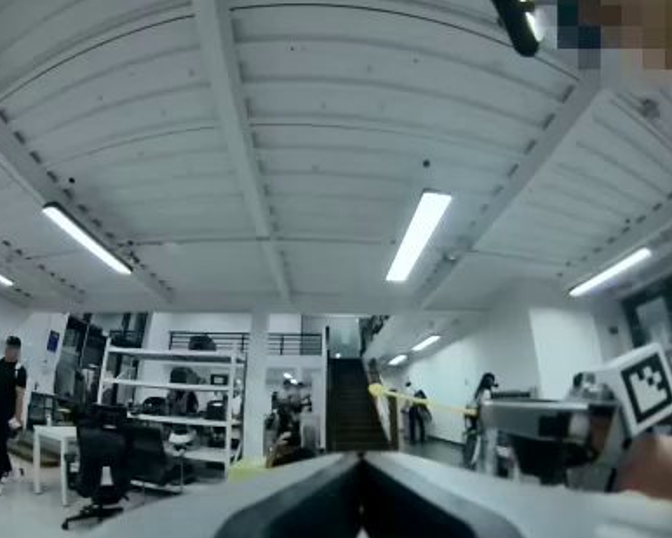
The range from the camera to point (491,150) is 187cm.
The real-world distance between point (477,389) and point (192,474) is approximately 413cm.
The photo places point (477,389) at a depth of 333cm.
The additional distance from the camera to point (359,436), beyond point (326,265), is 111cm.
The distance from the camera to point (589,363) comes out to 279cm.
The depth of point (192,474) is 233cm.
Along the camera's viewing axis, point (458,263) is 299cm out.
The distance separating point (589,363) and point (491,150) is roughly 356cm.
